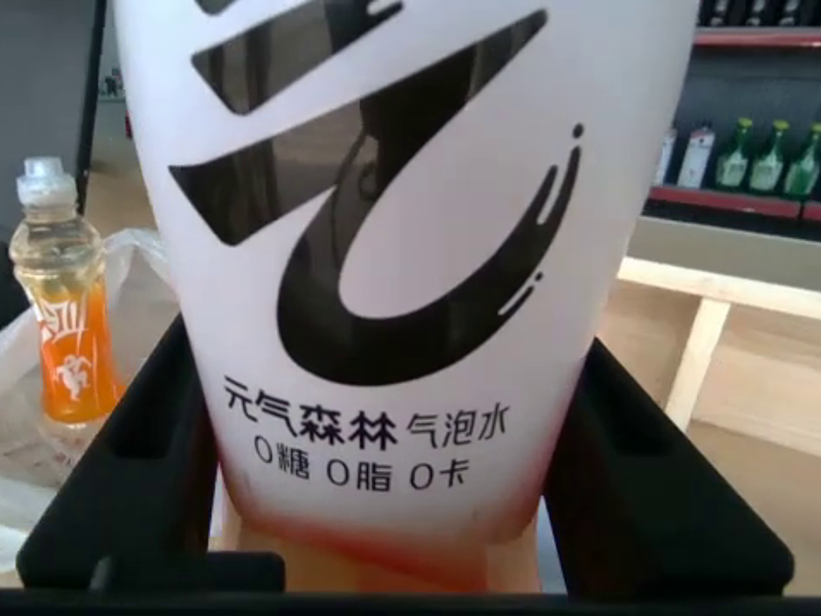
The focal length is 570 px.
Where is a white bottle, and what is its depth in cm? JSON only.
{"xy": [701, 143], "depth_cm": 166.4}
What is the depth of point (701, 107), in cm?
168.4
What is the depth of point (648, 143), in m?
0.061
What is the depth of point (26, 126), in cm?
58.5
